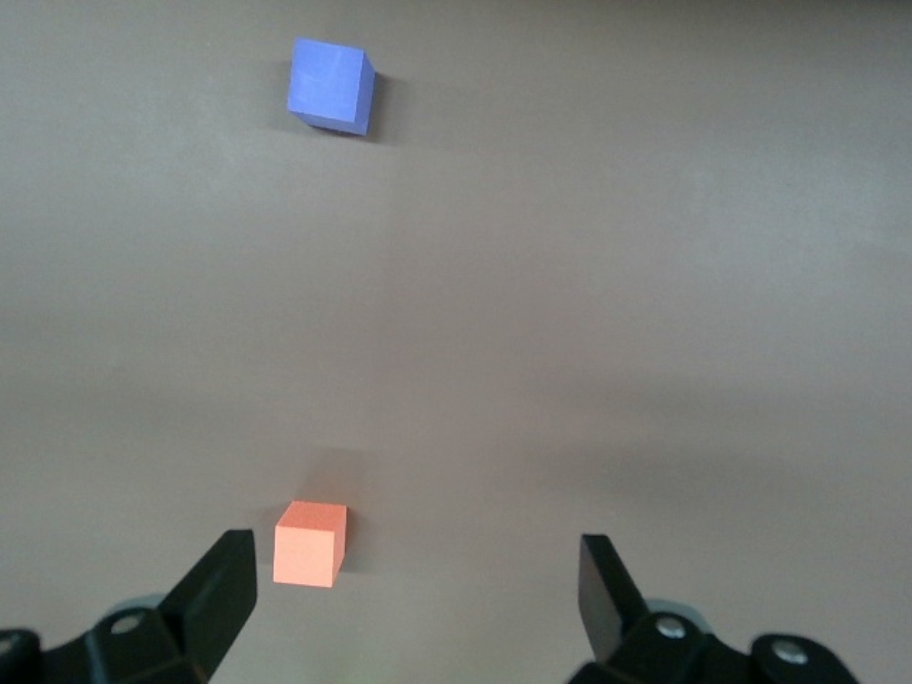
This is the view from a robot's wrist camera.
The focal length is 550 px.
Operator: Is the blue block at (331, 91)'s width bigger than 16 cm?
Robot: No
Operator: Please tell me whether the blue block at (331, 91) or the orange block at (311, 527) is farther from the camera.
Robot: My answer is the orange block.
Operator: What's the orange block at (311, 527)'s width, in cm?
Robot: Around 7.0 cm, I'd say.
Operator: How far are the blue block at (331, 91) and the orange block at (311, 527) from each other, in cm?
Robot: Straight line: 41.5 cm.
